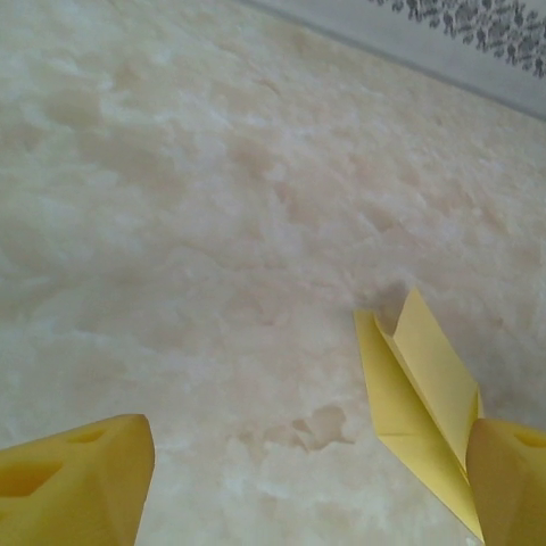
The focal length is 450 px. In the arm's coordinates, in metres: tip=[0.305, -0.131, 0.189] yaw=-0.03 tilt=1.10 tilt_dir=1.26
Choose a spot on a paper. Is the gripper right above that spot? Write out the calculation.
Paper: at (408, 410)
Where the gripper would land: (145, 510)
Gap right in the image ≈ 0.171 m
Gap up in the image ≈ 0.073 m
Image right, in the arm's axes = (cos(yaw), sin(yaw)) = (cos(-0.03), sin(-0.03)) = (1.000, -0.030)
Image up, in the arm's axes = (-sin(yaw), cos(yaw)) = (0.030, 1.000)
Move = gap right * image right + gap up * image up = 0.171 * (1.000, -0.030) + 0.073 * (0.030, 1.000) = (0.173, 0.068) m
Target = tip + move = (0.305, -0.131) + (0.173, 0.068) = (0.478, -0.063) m
Length of the move = sqrt(0.173^2 + 0.068^2) = 0.186 m
Lined up (within 0.02 m)? 0.186 >= 0.02, so no
